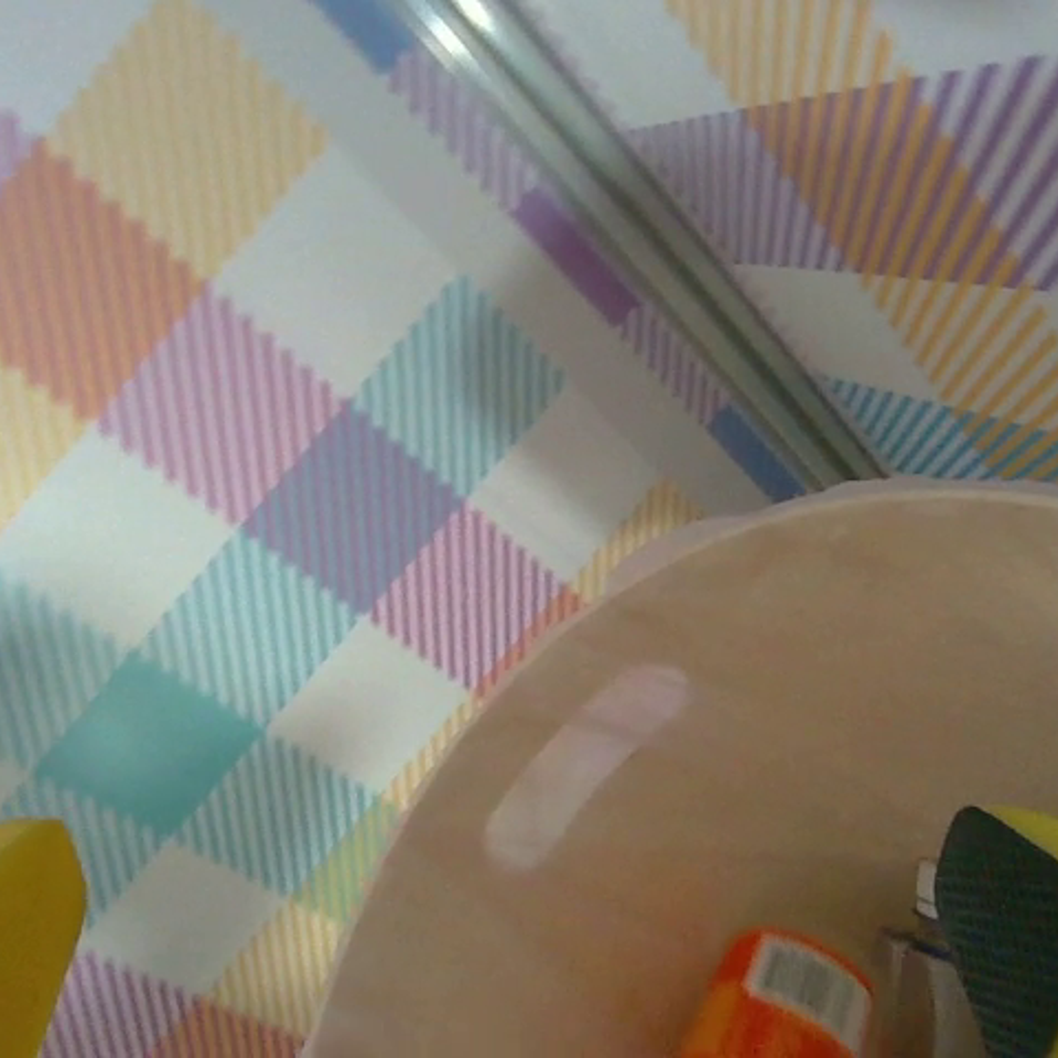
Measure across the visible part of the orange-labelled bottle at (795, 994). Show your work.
Real size: about 5.2 cm
Endpoints: (708, 994), (871, 994)
Size in pixels = 871 - 708 = 163 px
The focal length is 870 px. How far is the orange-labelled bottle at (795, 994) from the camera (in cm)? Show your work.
Depth = focal length * real size / size in pixels = 870 * 5.2 / 163 = 27.8 cm
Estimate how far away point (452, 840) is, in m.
0.275
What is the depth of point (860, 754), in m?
0.283
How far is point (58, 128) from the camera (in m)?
0.369
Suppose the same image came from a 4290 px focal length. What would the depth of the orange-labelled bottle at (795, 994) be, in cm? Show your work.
Depth = focal length * real size / size in pixels = 4290 * 5.2 / 163 = 136.9 cm
